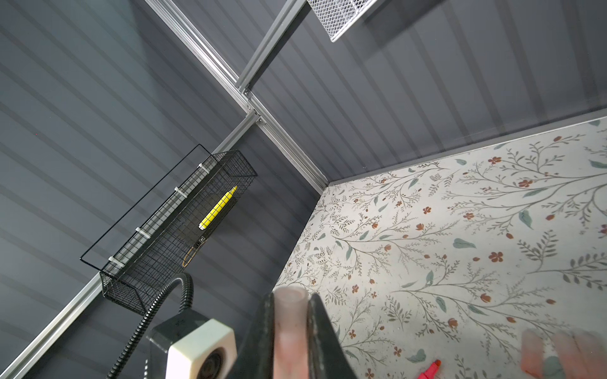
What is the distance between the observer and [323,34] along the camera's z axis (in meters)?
0.490

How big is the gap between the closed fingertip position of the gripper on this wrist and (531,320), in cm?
33.0

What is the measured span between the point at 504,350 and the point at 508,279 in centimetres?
8.3

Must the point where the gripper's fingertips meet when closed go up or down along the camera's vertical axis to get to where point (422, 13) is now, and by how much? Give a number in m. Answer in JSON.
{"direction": "up", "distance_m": 0.339}

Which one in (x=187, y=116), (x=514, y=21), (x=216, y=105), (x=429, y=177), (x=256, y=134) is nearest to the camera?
(x=514, y=21)

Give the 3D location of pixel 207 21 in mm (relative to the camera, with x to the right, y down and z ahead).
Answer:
(-248, -450, 621)

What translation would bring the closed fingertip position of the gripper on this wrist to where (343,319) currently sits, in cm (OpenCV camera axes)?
(9.9, 19.3, 31.7)

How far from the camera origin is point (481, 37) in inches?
14.28

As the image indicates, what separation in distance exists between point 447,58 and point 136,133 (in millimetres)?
732

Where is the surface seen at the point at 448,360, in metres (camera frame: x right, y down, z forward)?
(0.200, 0.210, 0.271)

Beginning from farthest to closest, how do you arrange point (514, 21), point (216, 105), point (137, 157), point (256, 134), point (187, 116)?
1. point (256, 134)
2. point (216, 105)
3. point (187, 116)
4. point (137, 157)
5. point (514, 21)

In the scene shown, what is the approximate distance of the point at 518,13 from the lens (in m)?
0.325

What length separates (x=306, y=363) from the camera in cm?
6.2

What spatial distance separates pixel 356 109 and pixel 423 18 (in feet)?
0.742

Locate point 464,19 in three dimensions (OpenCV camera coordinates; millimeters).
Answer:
(291, -263, 359)

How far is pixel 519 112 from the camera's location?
410 millimetres

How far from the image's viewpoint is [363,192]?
2.074 feet

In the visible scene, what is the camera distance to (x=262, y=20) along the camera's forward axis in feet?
1.766

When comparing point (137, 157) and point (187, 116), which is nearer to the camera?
point (137, 157)

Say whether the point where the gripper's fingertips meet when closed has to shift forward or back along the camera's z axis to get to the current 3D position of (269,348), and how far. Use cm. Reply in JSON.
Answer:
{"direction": "back", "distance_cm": 3.5}

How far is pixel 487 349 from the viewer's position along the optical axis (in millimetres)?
254

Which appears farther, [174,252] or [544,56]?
[174,252]

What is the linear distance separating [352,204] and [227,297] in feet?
1.461

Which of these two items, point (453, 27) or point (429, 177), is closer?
point (453, 27)

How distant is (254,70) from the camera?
635 millimetres

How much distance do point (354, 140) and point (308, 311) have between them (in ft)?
2.089

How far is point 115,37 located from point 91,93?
16.8 cm
